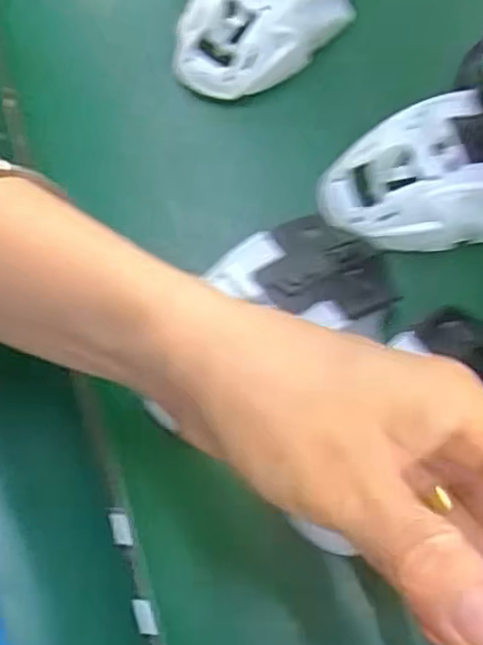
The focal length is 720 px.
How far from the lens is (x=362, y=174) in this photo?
0.336 metres

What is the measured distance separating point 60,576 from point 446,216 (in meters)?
0.219

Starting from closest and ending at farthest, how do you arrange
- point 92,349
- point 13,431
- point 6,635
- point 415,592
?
1. point 415,592
2. point 92,349
3. point 6,635
4. point 13,431

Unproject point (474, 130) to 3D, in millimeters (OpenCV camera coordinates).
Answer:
(106, -87, 324)

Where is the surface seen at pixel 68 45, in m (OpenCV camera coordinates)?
(-0.132, -0.211, 0.559)

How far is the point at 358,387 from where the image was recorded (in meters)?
0.188

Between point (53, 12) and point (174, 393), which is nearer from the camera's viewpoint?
point (174, 393)

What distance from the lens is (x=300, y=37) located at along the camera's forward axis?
1.186ft

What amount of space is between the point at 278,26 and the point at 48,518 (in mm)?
251

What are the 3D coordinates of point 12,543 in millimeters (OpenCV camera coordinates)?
(-88, 86, 286)

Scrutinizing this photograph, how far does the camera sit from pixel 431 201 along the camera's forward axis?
12.42 inches

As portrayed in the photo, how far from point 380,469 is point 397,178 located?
17.8cm

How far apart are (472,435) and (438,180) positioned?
158mm

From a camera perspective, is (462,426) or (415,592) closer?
(415,592)

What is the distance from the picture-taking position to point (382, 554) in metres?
0.167

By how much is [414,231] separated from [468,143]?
46 mm

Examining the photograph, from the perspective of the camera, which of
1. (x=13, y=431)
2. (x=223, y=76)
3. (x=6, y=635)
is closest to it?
(x=6, y=635)

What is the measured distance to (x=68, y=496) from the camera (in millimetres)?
297

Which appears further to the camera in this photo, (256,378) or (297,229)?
(297,229)

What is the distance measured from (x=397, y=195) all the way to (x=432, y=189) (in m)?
0.015

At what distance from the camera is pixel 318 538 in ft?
0.903

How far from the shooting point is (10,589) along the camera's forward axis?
277 mm

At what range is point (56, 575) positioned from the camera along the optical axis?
28.3cm
